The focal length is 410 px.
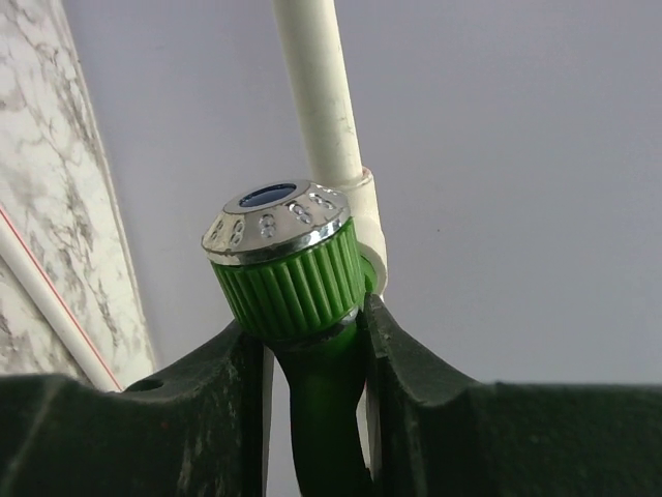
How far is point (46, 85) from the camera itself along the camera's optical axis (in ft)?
1.75

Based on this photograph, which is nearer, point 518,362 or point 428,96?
point 428,96

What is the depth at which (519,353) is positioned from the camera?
622 mm

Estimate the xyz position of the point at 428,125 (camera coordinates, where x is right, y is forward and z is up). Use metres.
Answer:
(0.137, 0.585, 0.181)

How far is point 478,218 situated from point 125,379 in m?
0.57

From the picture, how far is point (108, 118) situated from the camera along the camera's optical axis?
63.6cm

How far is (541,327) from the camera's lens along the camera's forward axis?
61.3 cm

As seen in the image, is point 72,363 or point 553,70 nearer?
point 72,363

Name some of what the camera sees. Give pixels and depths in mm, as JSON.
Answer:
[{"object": "ribbed collar", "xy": [293, 288], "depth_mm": 94}]

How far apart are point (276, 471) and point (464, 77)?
70.1cm

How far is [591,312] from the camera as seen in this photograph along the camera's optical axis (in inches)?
23.68

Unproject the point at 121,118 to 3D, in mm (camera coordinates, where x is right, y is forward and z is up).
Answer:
(-336, 634, 210)

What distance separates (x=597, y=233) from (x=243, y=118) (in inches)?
21.66

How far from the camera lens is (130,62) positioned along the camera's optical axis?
620 millimetres

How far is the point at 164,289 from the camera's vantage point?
66.9cm

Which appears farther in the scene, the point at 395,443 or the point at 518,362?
the point at 518,362

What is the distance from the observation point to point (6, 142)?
458 millimetres

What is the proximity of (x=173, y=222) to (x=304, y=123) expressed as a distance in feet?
1.75
